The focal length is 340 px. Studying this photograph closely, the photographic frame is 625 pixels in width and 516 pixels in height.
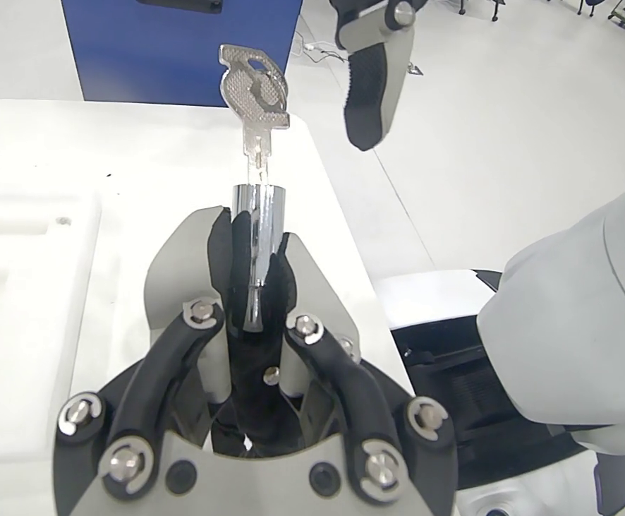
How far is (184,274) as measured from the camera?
0.296 feet

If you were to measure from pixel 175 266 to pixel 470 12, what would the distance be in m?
4.727

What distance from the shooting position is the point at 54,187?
1.254 ft

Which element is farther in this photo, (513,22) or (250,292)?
(513,22)

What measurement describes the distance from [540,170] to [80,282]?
7.939 ft

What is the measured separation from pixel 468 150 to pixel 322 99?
2.850 ft

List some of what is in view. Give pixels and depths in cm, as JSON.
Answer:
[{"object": "lock", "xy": [261, 213], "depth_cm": 11.3}, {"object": "key", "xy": [253, 94], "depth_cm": 11.9}]

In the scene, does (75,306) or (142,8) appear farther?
(142,8)

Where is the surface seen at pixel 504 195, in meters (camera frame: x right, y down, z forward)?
(0.971, -0.317, 1.847)

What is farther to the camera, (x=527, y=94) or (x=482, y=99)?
(x=527, y=94)

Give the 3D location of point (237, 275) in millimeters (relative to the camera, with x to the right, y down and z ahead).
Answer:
(-24, 6, 108)

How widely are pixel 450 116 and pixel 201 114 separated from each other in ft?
6.516

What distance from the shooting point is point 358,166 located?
65.06 inches

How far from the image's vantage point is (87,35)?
1.674ft

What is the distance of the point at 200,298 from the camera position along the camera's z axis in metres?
0.087

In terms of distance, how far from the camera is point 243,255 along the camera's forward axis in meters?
0.110

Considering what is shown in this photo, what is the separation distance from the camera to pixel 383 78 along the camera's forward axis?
0.436 feet

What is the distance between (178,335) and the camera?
3.04 inches
